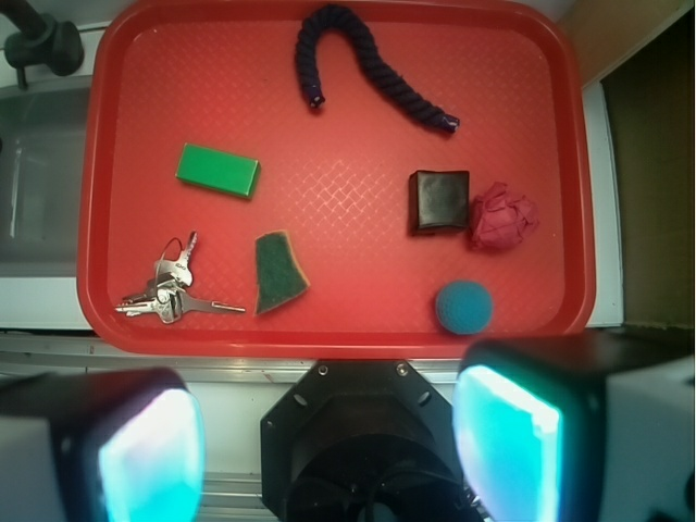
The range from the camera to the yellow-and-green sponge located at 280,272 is 0.268m.
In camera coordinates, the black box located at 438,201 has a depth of 0.288m.
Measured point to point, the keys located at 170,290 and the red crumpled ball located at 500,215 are 0.272m apart.
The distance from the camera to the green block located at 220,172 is 0.297m.
